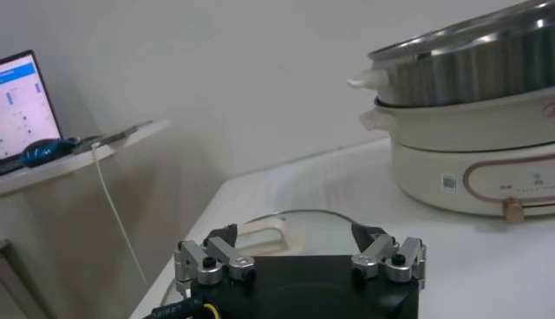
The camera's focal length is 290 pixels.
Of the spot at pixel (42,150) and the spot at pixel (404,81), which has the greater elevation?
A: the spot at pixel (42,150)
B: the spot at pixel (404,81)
A
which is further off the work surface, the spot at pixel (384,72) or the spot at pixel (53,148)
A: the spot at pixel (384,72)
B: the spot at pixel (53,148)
B
